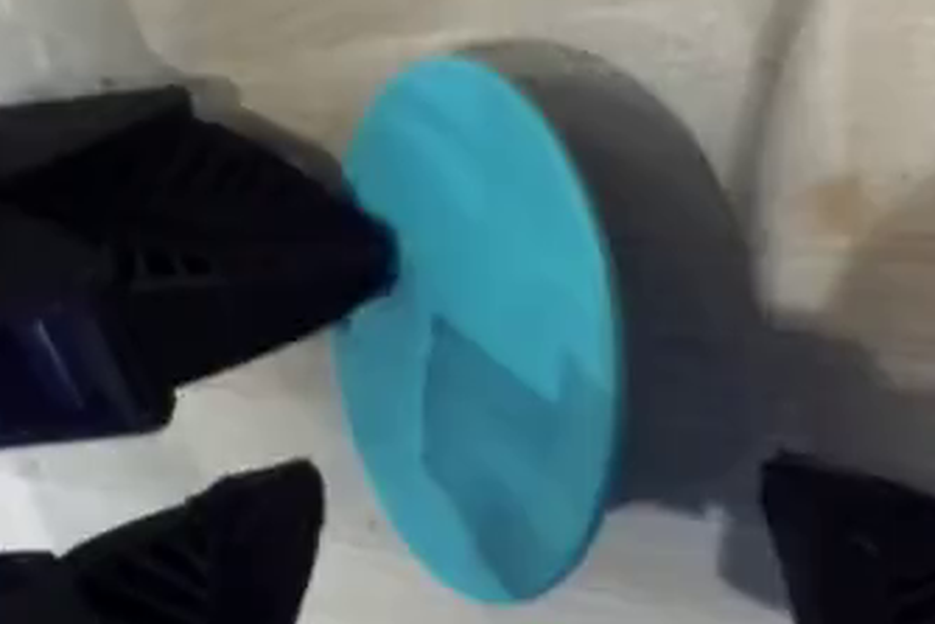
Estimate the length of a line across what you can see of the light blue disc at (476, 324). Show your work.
Physical size ≈ 11.2 cm
Endpoints: (464, 59), (489, 598)
Size in pixels = √((489 − 464)² + (598 − 59)²) = 540 px
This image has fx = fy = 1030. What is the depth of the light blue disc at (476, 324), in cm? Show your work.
Distance = focal length × physical size / size in pixels = 1030 × 11.2 / 540 = 21.4 cm
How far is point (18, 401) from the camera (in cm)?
20.6
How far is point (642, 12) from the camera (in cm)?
19.9
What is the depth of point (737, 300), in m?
0.211
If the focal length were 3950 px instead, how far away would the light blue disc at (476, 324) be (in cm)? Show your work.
Distance = focal length × physical size / size in pixels = 3950 × 11.2 / 540 = 81.9 cm
